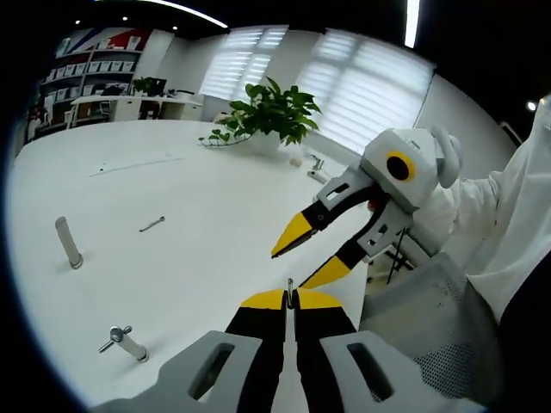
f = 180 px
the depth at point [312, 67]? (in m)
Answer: 2.032
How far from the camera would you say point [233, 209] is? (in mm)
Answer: 358
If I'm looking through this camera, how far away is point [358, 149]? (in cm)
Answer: 210.8
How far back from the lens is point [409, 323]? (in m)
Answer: 0.177
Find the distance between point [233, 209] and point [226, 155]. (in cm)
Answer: 35.0
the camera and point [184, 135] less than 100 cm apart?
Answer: yes
